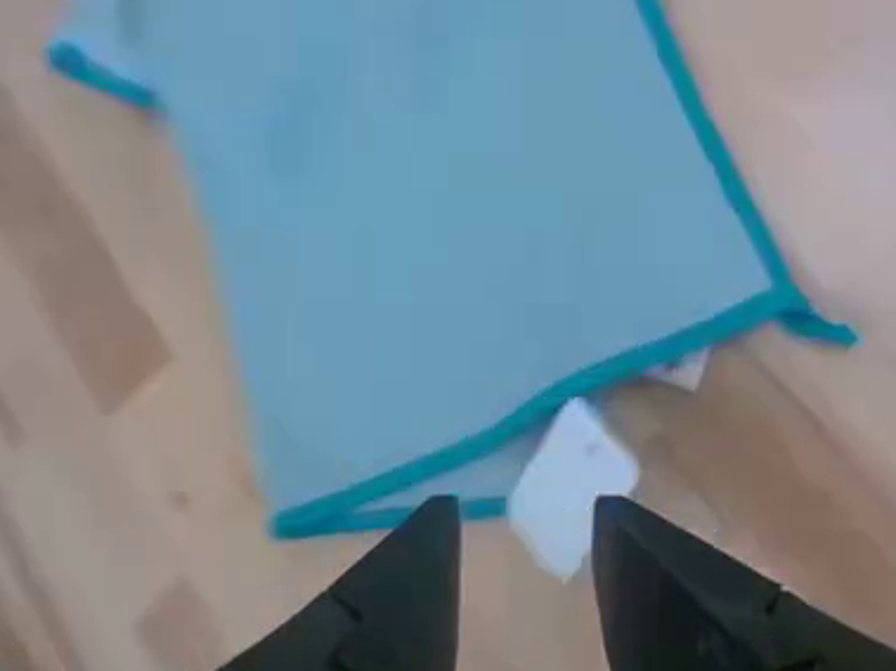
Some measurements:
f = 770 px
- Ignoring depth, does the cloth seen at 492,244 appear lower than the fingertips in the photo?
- no
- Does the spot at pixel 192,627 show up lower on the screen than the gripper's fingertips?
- yes
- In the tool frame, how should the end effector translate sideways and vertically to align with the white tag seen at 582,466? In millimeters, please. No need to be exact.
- right 29mm / down 46mm
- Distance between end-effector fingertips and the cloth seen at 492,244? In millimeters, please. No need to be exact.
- approximately 164mm
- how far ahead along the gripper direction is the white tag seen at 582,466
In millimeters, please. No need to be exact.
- approximately 113mm
